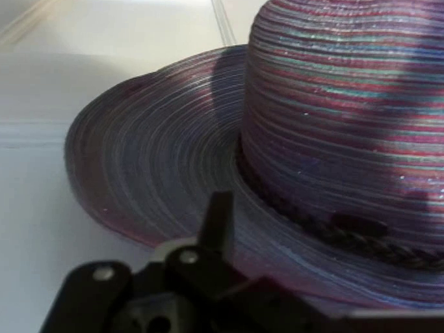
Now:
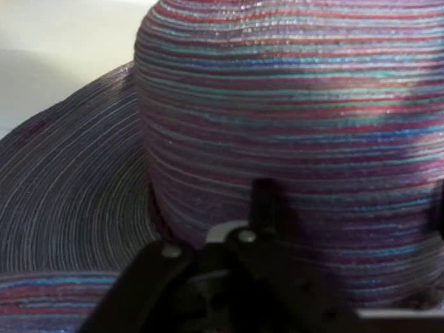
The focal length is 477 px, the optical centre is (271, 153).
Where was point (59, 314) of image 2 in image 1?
hidden
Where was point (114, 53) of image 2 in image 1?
[172, 54]
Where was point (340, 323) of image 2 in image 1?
on the gripper
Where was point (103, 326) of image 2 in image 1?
on the gripper
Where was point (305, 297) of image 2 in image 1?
on the gripper
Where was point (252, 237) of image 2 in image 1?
on the gripper
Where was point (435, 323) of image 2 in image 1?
on the gripper
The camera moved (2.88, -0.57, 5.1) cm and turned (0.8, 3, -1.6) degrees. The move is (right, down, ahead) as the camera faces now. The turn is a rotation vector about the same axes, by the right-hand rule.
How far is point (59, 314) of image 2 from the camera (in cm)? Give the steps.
In image 1: hidden, so can't triangulate
Depth ≈ 14.7 cm
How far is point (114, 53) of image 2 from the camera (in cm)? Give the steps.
In image 1: (172, 54)
Lens distortion: small
With the camera's turn undone = (172, 54) rotated by (-0.8, -3, 1.6) degrees = (149, 57)
Shift in x = 149 - 114 = 35 px
Pixels from centre = 149 - 271 = -122 px
Depth = (focal length × move right - pixels from centre × move ahead) / shift = (477 × 2.88 - (-122) × 5.1) / 35 = (1373.76 - (-622.2)) / 35 = 1995.96 / 35 = 57.0 cm
